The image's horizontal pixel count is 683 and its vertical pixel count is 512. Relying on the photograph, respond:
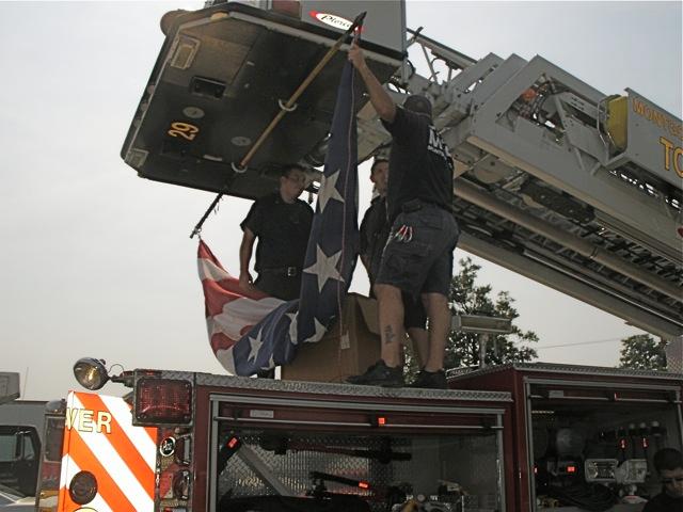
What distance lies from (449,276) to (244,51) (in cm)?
152

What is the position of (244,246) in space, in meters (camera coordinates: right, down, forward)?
(-0.61, -0.06, 4.86)

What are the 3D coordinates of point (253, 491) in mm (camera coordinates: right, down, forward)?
(-404, 1079, 3553)

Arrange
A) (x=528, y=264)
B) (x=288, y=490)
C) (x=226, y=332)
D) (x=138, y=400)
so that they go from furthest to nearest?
(x=528, y=264) → (x=226, y=332) → (x=288, y=490) → (x=138, y=400)

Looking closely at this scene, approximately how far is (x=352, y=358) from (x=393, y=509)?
0.73 metres

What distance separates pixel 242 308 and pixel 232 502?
5.05 ft

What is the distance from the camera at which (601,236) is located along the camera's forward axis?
5.77 m

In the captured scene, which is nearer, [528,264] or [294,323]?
[294,323]

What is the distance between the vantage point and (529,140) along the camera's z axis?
491 centimetres

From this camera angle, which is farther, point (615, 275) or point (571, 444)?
point (615, 275)

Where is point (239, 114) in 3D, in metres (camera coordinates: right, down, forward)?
(-0.57, -0.79, 4.31)

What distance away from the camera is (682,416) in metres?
4.09

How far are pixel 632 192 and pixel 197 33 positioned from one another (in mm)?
3122

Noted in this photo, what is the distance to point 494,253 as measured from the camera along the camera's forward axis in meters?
6.04

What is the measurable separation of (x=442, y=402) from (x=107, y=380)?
4.62 ft

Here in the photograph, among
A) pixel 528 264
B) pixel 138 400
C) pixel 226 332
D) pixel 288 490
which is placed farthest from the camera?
pixel 528 264

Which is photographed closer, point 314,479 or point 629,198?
point 314,479

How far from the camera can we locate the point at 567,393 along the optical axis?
3736 mm

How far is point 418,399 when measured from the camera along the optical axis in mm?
3320

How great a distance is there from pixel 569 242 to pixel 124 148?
129 inches

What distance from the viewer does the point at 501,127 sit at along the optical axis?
191 inches

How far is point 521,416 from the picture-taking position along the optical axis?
352 cm

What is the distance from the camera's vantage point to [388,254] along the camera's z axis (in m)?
3.68
